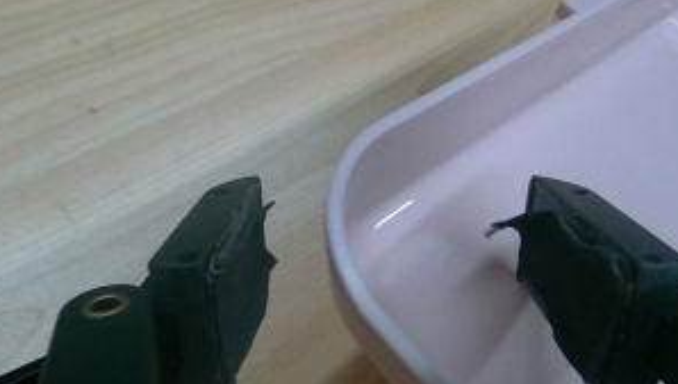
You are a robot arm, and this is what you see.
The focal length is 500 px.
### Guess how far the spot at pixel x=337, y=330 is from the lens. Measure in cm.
approx. 17.2 centimetres

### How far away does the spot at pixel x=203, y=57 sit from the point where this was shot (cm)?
approx. 20.4 centimetres

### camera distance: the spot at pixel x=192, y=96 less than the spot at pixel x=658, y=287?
no

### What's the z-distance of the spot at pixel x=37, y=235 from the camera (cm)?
approx. 15.8 centimetres

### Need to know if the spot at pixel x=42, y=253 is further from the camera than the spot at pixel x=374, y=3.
no

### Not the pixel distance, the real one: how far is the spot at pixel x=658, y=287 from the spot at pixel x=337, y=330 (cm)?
approx. 11.6 centimetres

